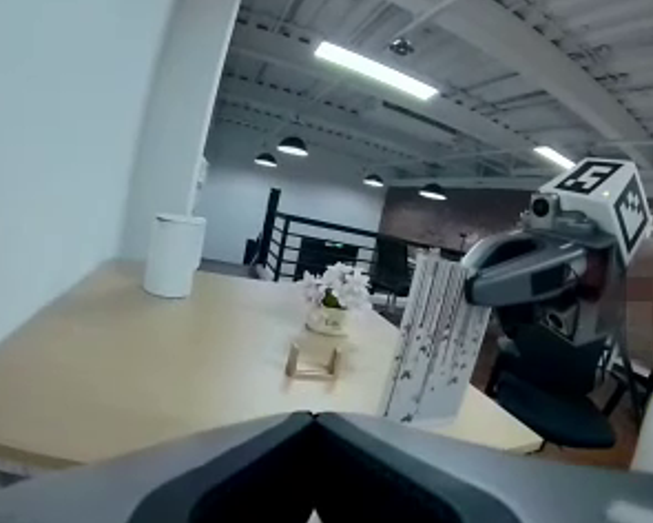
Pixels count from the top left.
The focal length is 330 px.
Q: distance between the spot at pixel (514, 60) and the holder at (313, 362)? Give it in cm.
Roughly 294.3 centimeters.
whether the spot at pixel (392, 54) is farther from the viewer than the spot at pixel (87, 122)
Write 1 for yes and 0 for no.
1
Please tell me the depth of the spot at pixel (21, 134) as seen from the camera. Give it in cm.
Somewhere near 40.6 centimeters.
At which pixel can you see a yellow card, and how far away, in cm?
No yellow card in view, so I can't say.
